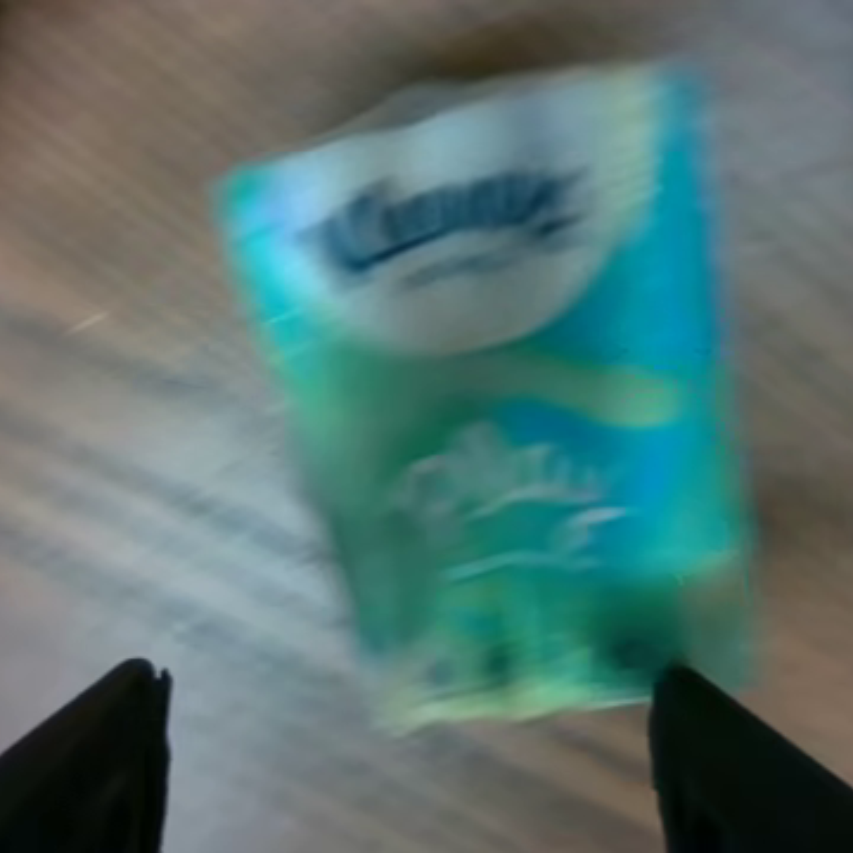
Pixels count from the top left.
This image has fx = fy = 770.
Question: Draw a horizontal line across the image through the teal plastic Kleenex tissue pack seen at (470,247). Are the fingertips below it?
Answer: Yes

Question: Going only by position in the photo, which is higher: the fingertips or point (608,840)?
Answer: The fingertips

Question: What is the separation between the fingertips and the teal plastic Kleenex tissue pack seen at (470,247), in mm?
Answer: About 55 millimetres

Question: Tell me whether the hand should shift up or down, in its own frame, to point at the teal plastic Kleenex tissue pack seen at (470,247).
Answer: Up

